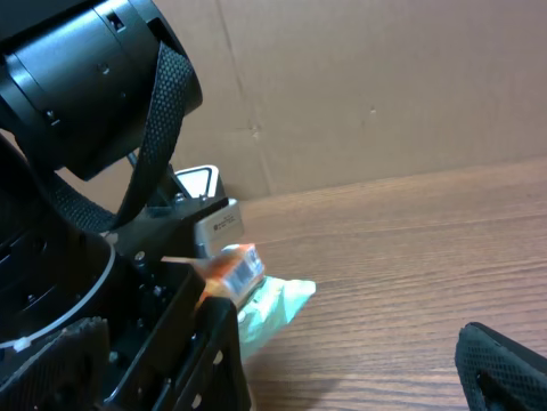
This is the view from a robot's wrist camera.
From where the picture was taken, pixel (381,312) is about 34.7 cm away.
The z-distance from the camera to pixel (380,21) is 50.9 cm.
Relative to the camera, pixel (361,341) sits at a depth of 32.1 cm.
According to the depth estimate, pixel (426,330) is 31.4 cm from the camera.
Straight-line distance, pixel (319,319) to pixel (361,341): 5.1 cm.
